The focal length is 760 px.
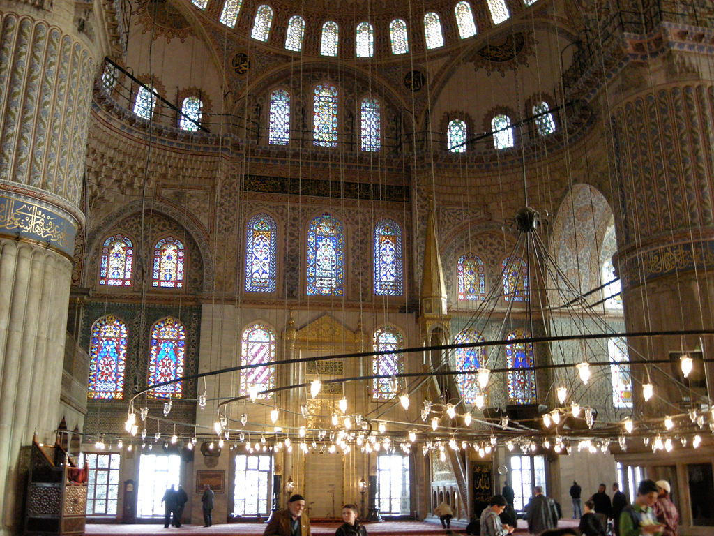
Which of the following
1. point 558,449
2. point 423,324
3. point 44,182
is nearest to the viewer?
point 44,182

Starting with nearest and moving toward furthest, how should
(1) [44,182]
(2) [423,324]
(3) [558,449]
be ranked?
(1) [44,182]
(3) [558,449]
(2) [423,324]

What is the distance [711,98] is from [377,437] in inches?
323

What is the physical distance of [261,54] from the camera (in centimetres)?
1862

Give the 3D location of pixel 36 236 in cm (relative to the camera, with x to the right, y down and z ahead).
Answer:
(-423, -41, 1009)

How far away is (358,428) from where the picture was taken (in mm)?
11422

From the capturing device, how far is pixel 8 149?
10117mm

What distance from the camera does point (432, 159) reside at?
17.0 metres

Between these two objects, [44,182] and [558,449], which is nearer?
[44,182]

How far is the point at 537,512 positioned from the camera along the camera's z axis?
8852 mm

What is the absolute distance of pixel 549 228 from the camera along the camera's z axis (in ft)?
56.4

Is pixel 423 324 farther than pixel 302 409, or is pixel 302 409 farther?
pixel 423 324

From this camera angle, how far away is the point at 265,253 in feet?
57.8

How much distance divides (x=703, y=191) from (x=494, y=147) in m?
6.91

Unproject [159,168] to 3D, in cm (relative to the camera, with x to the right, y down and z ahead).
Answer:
(-444, -223, 1714)

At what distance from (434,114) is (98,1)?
9383mm

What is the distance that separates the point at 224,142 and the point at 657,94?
30.4 ft

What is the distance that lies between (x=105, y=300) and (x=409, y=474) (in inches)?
304

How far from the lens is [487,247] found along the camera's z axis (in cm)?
1827

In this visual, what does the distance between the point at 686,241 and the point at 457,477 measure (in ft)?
20.6

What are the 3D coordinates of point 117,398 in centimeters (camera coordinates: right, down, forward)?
(-509, 276, 1622)

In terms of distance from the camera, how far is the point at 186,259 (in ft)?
56.4

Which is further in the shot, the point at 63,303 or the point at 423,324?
the point at 423,324
